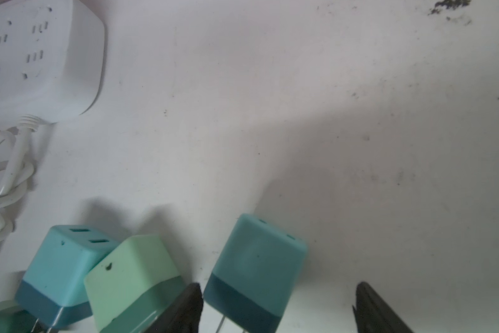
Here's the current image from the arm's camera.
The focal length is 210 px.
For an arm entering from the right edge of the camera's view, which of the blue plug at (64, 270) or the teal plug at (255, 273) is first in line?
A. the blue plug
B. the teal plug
B.

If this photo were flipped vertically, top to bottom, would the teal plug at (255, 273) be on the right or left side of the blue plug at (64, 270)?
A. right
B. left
A.

